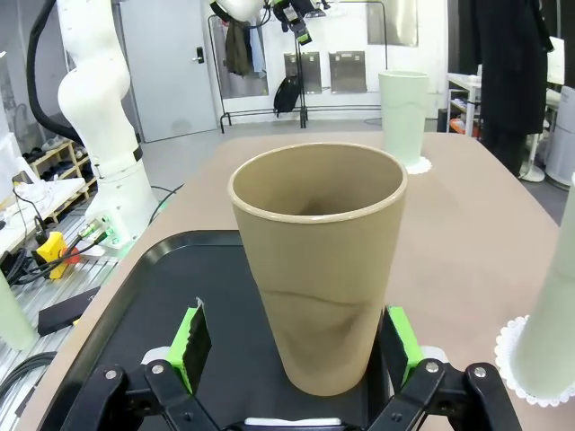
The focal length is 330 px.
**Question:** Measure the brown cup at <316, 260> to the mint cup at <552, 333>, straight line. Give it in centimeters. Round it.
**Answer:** 17

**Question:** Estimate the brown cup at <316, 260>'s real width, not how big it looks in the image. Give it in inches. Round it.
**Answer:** 3

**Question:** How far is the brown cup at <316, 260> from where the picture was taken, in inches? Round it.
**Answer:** 5

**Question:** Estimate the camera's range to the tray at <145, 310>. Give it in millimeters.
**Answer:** 301

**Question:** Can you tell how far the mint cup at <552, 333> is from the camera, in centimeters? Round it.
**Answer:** 16

